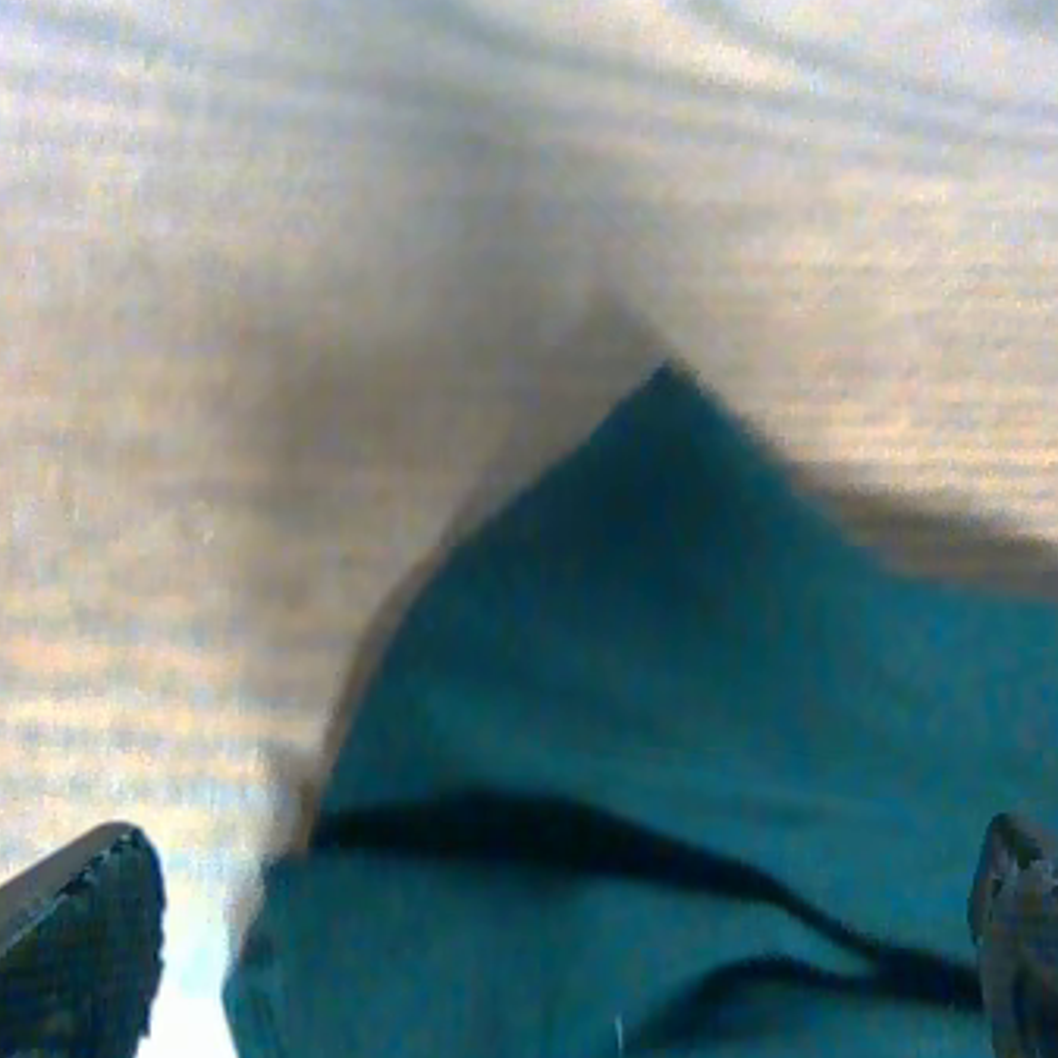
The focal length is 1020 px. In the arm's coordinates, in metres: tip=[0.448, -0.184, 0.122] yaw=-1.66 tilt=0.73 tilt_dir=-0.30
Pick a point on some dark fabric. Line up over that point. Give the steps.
Dark fabric: pixel (704, 729)
Spot straight below the gripper: (431, 818)
Gap right in the picture ≈ 0.060 m
Gap up in the picture ≈ 0.018 m
Picture right, in the arm's axes = (cos(yaw), sin(yaw)) = (cos(-1.66), sin(-1.66)) = (-0.089, -0.996)
Picture up, in the arm's axes = (-sin(yaw), cos(yaw)) = (0.996, -0.089)
Move = gap right * picture right + gap up * picture up = 0.060 * (-0.089, -0.996) + 0.018 * (0.996, -0.089) = (0.013, -0.061) m
Goal = tip + move = (0.448, -0.184) + (0.013, -0.061) = (0.461, -0.245) m
Length of the move = sqrt(0.013^2 + (-0.061)^2) = 0.062 m
Already lined up (within 0.02 m)? 0.062 >= 0.02, so no
